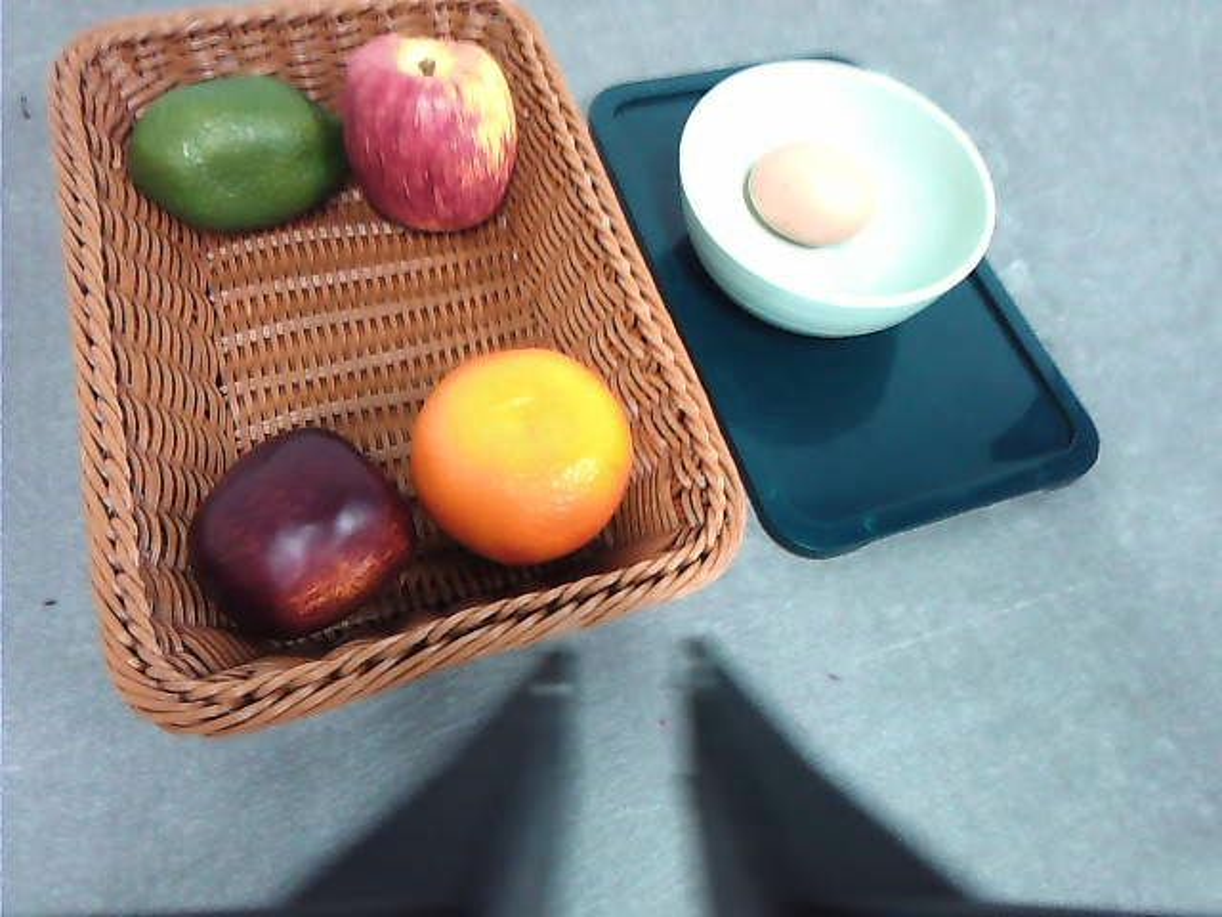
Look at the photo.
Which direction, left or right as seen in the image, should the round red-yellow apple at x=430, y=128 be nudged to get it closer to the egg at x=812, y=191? Right.
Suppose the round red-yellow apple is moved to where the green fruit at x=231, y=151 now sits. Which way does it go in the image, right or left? Left.
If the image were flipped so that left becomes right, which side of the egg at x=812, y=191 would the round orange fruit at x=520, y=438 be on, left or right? Right.
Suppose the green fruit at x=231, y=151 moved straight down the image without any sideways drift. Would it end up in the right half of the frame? No.
